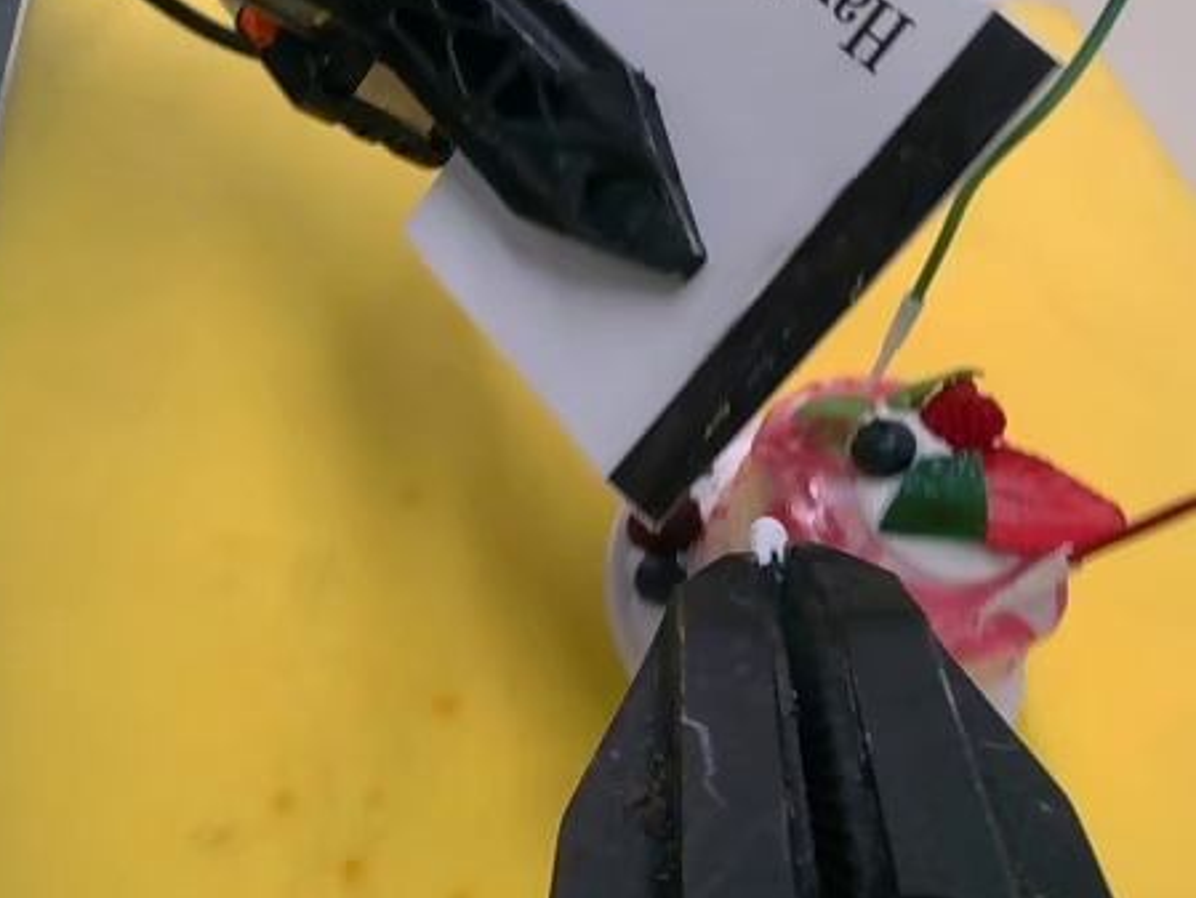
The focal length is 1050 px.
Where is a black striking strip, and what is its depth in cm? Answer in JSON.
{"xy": [1002, 65], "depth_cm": 14.3}
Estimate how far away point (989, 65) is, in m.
0.144
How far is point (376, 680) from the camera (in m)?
0.257
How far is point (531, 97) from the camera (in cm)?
17.0
